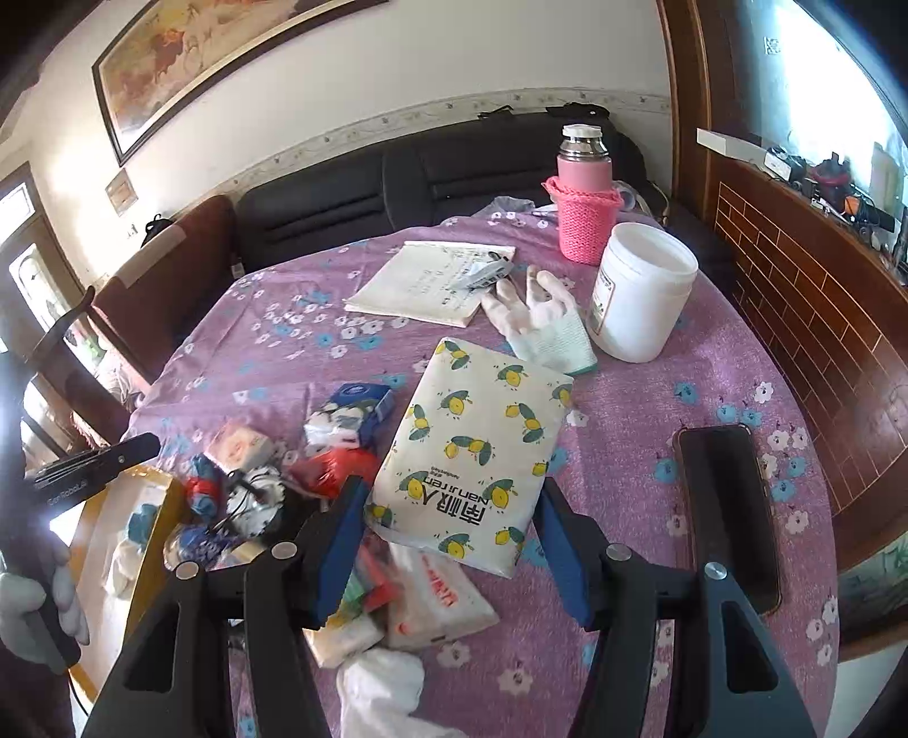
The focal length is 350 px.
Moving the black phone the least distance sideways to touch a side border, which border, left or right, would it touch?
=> right
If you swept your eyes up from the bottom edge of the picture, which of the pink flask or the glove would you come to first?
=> the glove
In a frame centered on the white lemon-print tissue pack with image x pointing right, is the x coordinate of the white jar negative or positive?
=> positive
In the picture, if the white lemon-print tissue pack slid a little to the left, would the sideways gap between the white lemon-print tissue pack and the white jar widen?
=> yes
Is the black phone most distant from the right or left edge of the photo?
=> left
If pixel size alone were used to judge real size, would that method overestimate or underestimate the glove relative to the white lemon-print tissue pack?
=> underestimate
